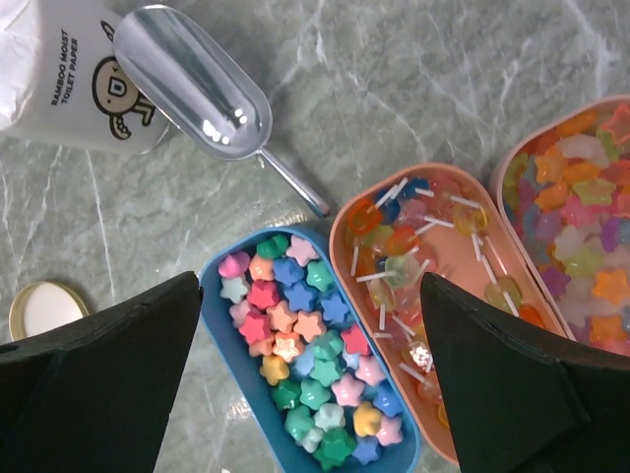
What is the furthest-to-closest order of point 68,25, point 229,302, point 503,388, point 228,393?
point 228,393 → point 229,302 → point 68,25 → point 503,388

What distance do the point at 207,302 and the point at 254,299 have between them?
3.4cm

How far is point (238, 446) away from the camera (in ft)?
1.056

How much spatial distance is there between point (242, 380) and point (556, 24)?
31.5 cm

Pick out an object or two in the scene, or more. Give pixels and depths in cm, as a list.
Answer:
- pink tray [497, 281]: 25.4 cm
- blue tray [248, 394]: 27.4 cm
- toilet paper pack [59, 69]: 21.3 cm
- candies [300, 345]: 28.4 cm
- metal scoop [197, 84]: 25.6 cm
- table [413, 89]: 26.5 cm

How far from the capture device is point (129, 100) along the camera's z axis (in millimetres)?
262

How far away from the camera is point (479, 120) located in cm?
25.8

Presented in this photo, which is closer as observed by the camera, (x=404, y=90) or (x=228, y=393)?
(x=404, y=90)

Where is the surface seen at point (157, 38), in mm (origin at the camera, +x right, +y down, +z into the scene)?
(-105, -125, 245)

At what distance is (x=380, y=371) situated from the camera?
270 mm

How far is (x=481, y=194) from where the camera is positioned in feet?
0.722

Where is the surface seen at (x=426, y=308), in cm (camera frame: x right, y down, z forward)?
(3.9, 2.8, 14.3)

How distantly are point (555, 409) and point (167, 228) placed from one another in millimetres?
306

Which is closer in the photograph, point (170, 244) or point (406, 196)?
point (406, 196)

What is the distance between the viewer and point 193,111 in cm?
25.6

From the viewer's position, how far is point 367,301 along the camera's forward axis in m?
0.257

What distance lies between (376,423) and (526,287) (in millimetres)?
138

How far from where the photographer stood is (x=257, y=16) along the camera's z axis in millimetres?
286
